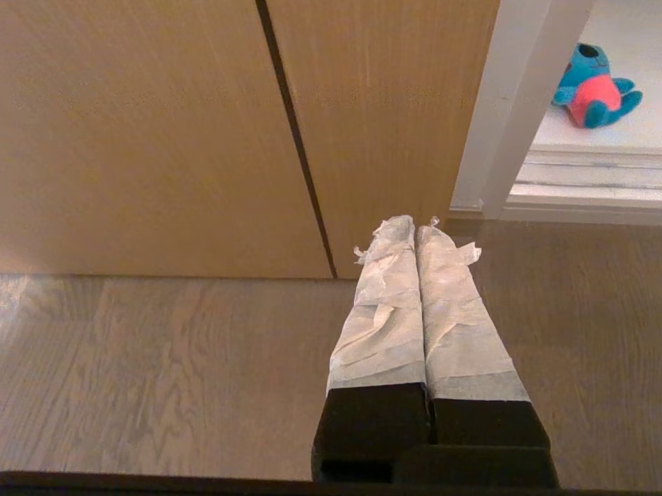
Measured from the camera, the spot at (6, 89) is 38.7 centimetres away.
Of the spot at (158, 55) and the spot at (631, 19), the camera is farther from the spot at (631, 19).
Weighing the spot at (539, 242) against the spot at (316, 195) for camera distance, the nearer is the spot at (316, 195).
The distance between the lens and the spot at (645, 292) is 67.5 centimetres.
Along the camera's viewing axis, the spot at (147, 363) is 71.2 centimetres out.
